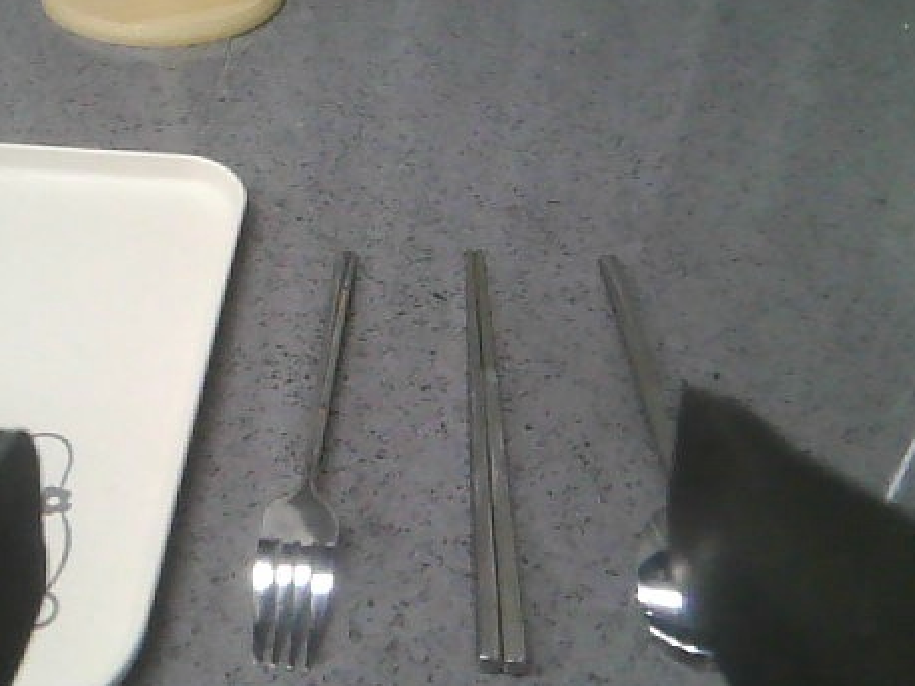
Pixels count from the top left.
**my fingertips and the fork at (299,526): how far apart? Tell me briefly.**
From the fingertips, the distance to the fork at (299,526) comes to 20.4 cm.

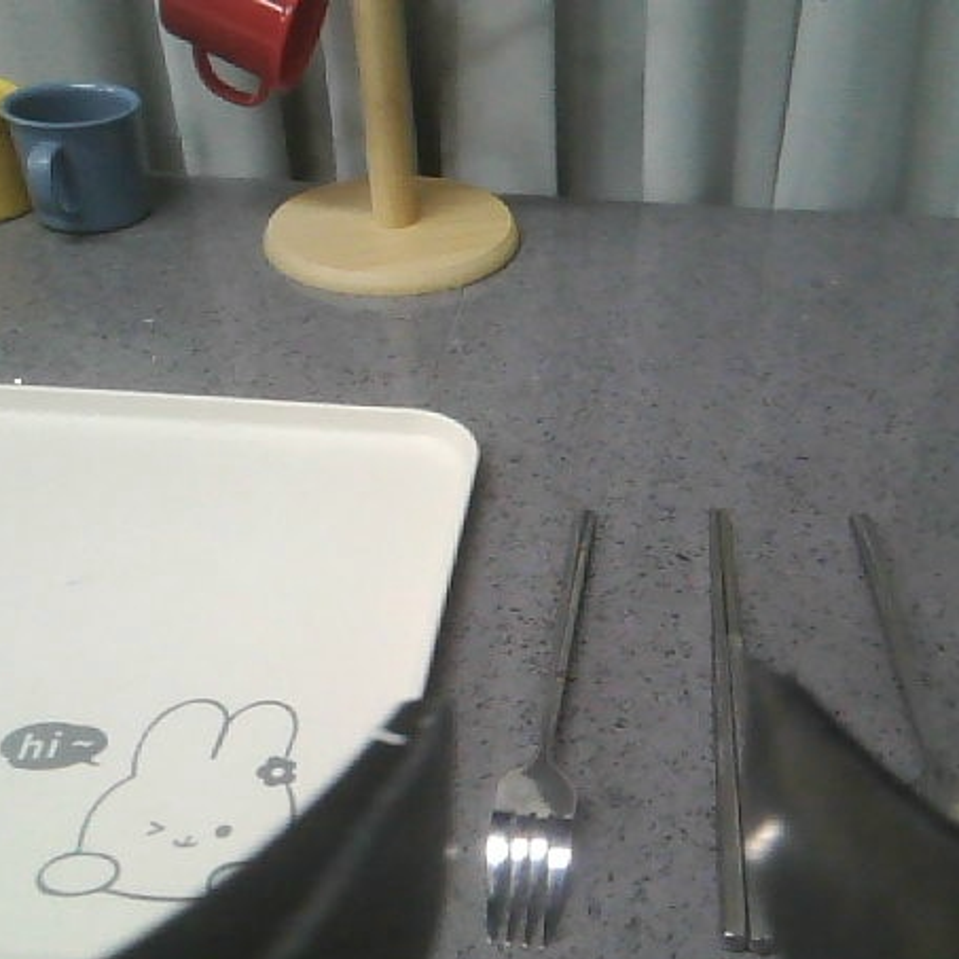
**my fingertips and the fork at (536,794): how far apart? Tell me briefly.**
From the fingertips, the distance to the fork at (536,794) comes to 20.7 cm.

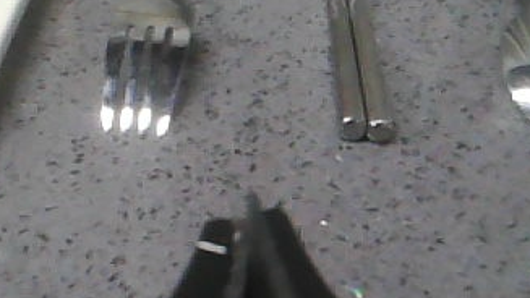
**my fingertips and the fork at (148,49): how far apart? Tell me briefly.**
From the fingertips, the distance to the fork at (148,49) comes to 12.1 cm.

